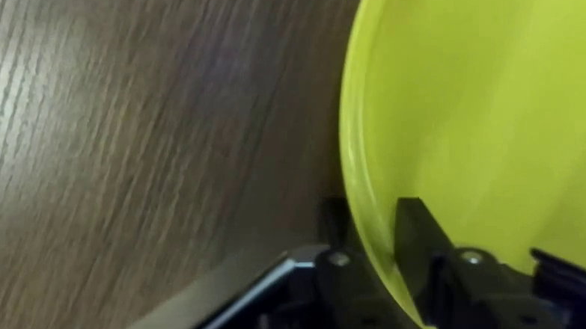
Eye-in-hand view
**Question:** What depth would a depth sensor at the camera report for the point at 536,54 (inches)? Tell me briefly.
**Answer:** About 6.6 in.

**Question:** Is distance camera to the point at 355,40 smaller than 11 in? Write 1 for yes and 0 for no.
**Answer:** 1

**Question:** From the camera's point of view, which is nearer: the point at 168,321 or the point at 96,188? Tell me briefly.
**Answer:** The point at 168,321.

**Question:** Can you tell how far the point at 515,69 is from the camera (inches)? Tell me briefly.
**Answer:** It's about 6.7 in away.

